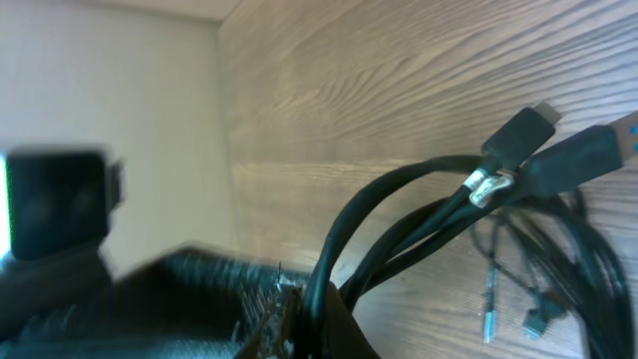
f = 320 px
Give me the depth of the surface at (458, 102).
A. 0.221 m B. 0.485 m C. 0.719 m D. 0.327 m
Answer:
D. 0.327 m
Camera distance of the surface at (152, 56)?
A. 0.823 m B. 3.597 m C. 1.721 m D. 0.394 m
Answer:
A. 0.823 m
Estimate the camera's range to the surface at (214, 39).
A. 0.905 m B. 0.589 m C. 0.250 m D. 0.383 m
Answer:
A. 0.905 m
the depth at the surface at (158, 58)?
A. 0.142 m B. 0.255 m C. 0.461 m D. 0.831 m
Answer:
D. 0.831 m
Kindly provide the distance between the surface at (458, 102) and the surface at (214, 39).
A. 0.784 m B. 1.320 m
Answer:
A. 0.784 m
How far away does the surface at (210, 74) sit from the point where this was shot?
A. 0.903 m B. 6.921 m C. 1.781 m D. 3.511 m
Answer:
A. 0.903 m
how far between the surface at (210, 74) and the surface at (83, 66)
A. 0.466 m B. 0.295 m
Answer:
B. 0.295 m
